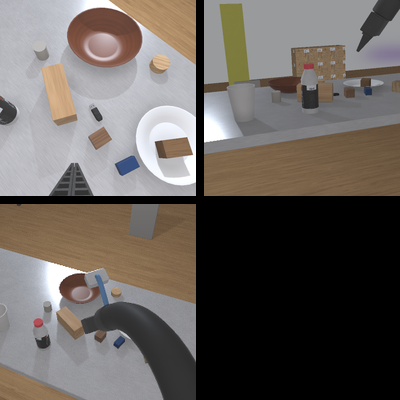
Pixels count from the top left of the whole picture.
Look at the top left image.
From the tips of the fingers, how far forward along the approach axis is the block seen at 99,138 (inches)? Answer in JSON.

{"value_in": 5.2}

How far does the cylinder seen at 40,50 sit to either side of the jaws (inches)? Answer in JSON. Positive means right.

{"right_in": -3.6}

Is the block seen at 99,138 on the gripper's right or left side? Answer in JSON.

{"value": "right"}

